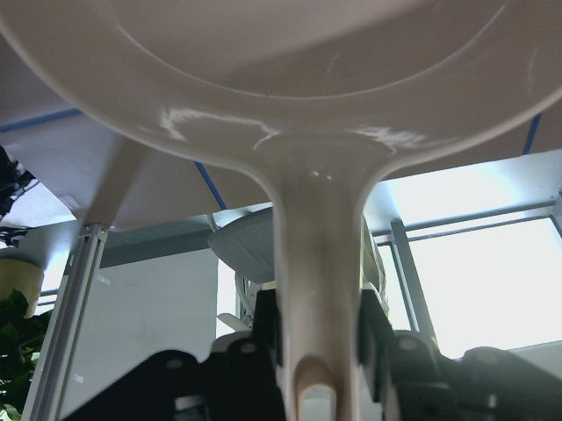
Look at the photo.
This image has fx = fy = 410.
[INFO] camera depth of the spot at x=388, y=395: 10.0 cm
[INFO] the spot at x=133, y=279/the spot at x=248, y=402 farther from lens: the spot at x=133, y=279
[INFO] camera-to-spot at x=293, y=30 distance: 17.5 cm
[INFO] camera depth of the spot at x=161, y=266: 204.4 cm
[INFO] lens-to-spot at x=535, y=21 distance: 16.2 cm
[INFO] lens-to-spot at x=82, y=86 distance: 14.5 cm
